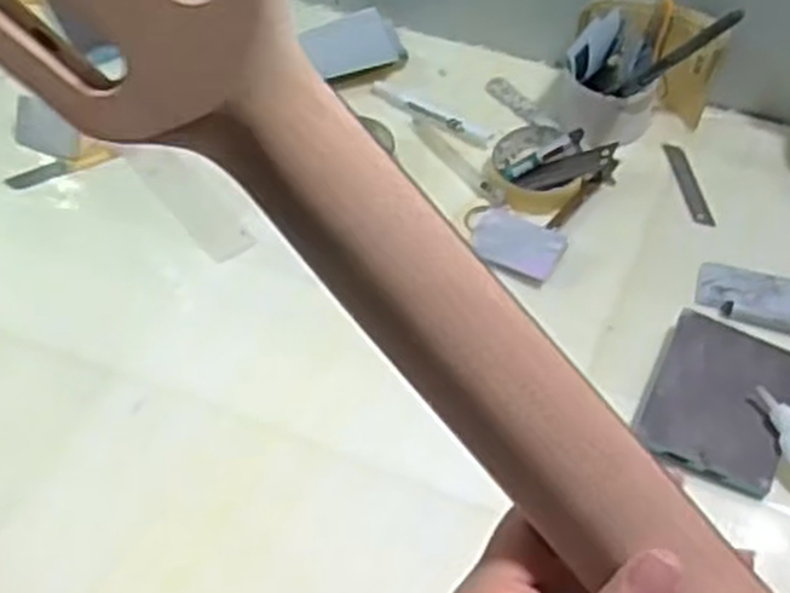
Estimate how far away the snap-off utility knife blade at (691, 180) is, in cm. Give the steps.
Edge pixels: (670, 144), (706, 226)
Physical size ≈ 7.6 cm
Apparent size = √((706 - 670)² + (226 - 144)²) = 90 px
Focal length ≈ 930 px
Distance from the camera = focal length × physical size / apparent size = 930 × 7.6 / 90 = 78.5 cm
